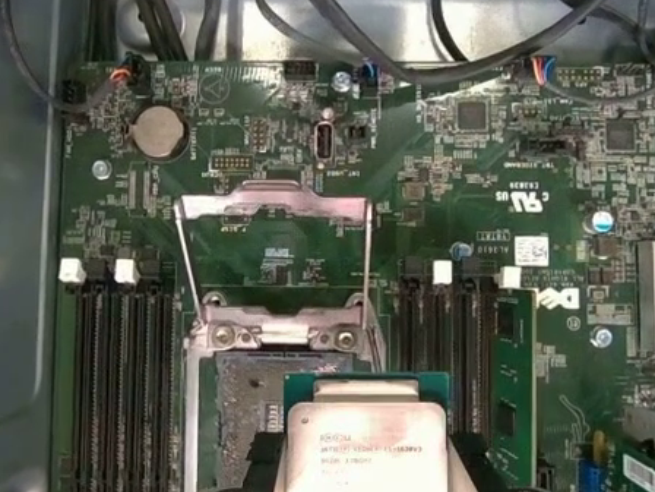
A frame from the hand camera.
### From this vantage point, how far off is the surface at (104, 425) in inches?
8.8 in.

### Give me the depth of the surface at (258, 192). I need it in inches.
8.7 in.

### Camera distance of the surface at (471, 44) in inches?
9.5 in.

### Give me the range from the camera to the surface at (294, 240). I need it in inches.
8.9 in.

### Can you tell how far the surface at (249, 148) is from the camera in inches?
9.0 in.

